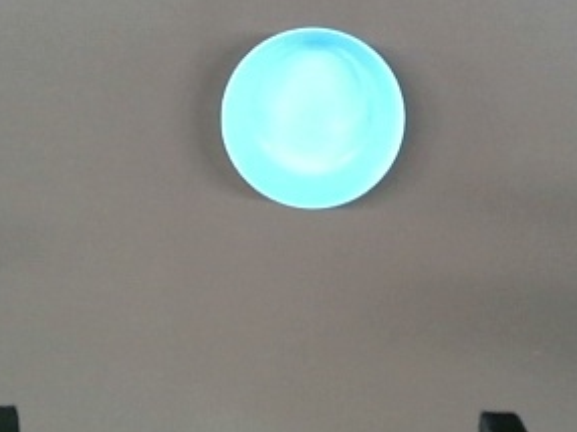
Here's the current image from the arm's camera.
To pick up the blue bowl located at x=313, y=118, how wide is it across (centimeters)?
12.3 cm
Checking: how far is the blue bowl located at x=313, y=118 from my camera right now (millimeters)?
542 mm
